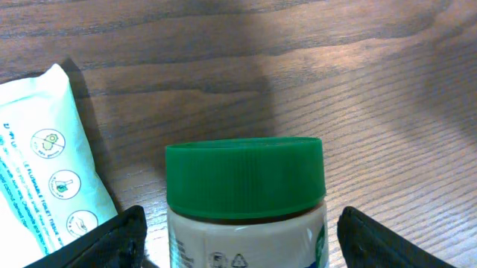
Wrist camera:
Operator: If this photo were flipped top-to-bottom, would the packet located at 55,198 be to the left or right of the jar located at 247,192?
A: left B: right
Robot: A
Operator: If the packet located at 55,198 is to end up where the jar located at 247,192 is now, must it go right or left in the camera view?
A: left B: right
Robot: B
